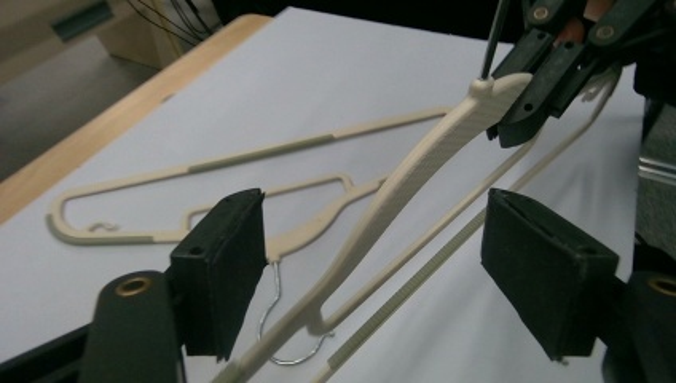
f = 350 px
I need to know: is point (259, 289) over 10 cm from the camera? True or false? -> True.
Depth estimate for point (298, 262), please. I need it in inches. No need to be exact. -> 11
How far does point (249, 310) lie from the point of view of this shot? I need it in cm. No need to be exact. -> 25
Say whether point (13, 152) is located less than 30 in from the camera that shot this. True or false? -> False.
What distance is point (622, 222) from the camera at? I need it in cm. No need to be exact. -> 27
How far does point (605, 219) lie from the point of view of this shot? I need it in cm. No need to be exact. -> 27
